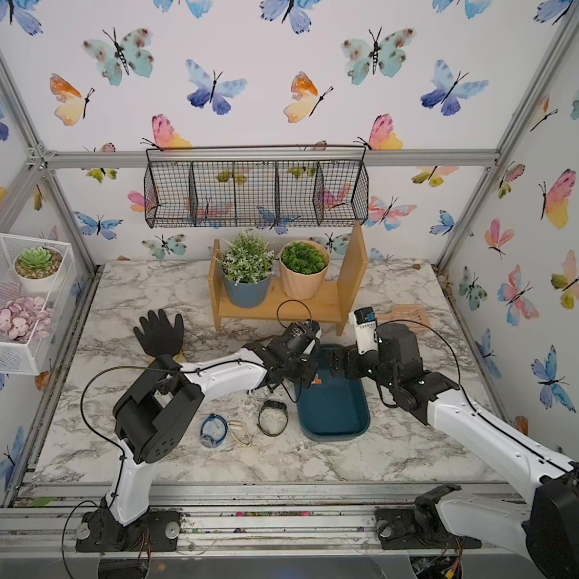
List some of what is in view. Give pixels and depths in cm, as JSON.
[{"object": "black digital watch", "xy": [275, 403], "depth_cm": 87.4}, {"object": "blue round watch", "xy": [214, 428], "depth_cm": 89.0}, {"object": "pink plant pot", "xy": [304, 264], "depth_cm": 97.7}, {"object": "pink pebbles pile", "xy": [23, 318], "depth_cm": 63.4}, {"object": "black and yellow work glove", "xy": [155, 332], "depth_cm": 105.4}, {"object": "blue plant pot", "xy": [243, 295], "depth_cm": 104.9}]
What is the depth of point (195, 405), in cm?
50.1
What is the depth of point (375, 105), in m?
0.879
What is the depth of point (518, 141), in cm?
89.8
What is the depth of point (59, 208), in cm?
104.2
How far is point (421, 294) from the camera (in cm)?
115.9
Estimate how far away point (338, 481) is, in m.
0.822
